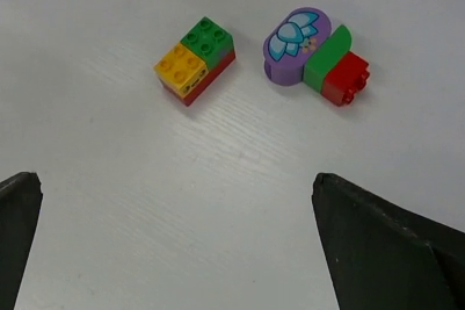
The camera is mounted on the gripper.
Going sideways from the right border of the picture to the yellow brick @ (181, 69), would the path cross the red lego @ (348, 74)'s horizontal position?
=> yes
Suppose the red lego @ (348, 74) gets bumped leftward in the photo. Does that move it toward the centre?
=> yes
